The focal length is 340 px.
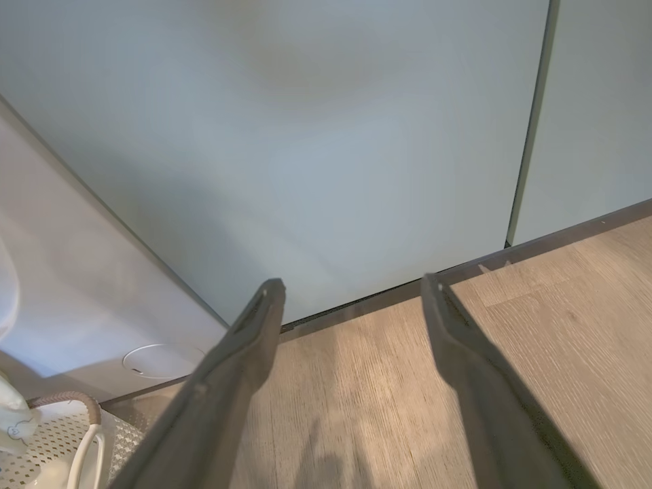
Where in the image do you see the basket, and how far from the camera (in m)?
(49,439), 0.495 m

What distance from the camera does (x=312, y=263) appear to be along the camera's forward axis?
418 mm

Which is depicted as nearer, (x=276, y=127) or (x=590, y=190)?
(x=276, y=127)

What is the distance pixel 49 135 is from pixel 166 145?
0.264 feet

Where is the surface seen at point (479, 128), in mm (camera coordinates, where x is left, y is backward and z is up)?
(-156, -322, 118)

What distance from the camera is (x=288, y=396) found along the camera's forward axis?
52.0cm

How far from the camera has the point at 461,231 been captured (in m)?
0.432

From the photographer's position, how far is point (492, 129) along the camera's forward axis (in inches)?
12.81

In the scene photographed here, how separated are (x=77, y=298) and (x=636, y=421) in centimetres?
68.2

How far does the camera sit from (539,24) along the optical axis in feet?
0.844

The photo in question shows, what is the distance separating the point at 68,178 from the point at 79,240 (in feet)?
0.232

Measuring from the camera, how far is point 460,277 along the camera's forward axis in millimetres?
569

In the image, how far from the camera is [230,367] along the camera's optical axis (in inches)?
3.04

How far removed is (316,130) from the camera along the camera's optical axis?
29.2 centimetres

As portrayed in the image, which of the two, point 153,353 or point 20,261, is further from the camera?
point 153,353

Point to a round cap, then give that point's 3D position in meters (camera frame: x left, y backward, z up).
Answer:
(161,360), at (0.242, -0.507, -0.172)

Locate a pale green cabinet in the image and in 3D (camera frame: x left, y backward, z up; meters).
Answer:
[329,136], at (-0.003, -0.298, 0.097)

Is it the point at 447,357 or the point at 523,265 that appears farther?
the point at 523,265

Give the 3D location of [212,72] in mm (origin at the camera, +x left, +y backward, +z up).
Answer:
(81, -245, 125)

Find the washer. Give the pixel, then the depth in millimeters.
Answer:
[43,271], 344 millimeters

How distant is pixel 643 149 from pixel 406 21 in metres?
0.380
